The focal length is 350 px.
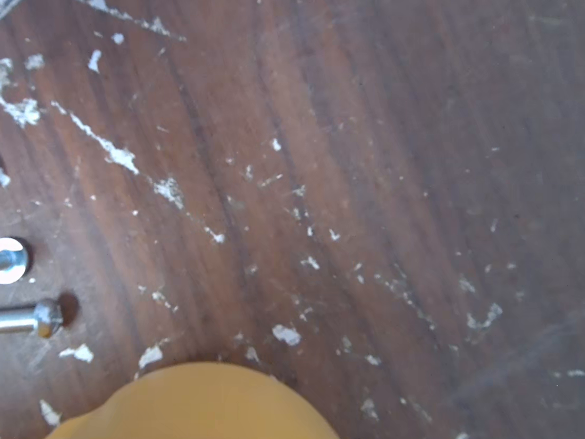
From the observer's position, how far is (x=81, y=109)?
9.2cm

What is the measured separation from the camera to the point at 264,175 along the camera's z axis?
101 millimetres

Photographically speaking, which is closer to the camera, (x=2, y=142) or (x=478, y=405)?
(x=2, y=142)

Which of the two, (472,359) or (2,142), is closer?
(2,142)

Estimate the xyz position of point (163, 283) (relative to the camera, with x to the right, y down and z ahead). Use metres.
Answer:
(-0.036, 0.017, 0.095)

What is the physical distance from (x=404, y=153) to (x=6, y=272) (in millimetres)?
116

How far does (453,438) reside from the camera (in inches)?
4.25

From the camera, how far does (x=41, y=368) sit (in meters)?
0.088

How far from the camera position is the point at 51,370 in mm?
88

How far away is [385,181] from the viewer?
10.7 centimetres

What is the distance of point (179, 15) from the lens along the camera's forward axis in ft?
0.323

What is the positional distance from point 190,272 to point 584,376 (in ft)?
0.368

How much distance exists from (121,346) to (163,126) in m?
0.060

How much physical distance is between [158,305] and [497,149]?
104 mm

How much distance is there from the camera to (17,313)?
0.281 ft

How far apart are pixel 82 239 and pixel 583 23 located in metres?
0.154

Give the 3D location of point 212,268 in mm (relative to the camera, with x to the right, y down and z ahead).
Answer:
(-23, 13, 98)

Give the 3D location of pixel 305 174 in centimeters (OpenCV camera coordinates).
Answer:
(0.3, -1.2, 10.3)

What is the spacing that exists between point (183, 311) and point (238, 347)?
18mm

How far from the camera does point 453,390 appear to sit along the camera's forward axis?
0.108 meters
